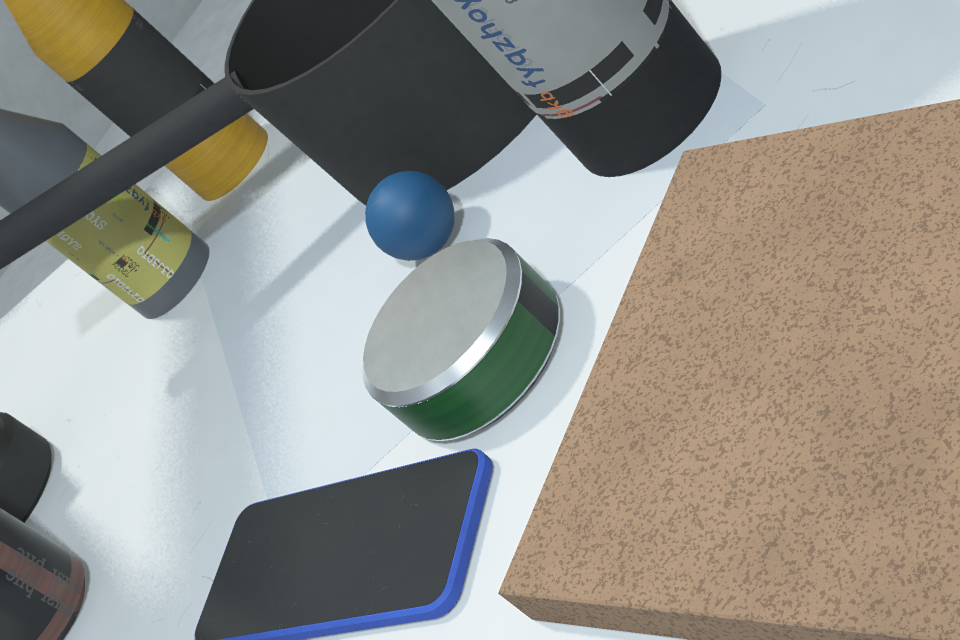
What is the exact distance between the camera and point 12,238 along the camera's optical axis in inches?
29.53

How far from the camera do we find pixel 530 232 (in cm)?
64.9

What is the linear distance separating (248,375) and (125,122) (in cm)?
21.8

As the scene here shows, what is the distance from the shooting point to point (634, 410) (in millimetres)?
498

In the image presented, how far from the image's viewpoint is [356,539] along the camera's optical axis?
581 mm

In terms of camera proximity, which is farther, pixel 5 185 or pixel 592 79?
pixel 5 185

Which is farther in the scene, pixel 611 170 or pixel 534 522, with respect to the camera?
pixel 611 170

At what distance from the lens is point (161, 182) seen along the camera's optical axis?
990mm

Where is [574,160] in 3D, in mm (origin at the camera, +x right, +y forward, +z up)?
(44, 662, 74)

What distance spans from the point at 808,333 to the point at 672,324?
0.060 m

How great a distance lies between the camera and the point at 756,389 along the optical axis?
466mm

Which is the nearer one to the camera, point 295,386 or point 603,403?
point 603,403

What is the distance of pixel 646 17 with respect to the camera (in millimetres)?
589

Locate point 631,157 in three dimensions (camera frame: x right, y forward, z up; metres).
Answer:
(0.065, 0.618, 0.070)

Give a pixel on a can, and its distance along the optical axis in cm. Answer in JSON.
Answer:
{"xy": [461, 339], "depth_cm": 56.8}

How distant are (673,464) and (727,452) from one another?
0.021 m

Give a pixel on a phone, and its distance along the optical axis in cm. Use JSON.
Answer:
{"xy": [350, 553], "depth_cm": 57.8}

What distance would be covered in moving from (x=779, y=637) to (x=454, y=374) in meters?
0.189

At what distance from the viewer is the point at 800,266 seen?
19.19 inches
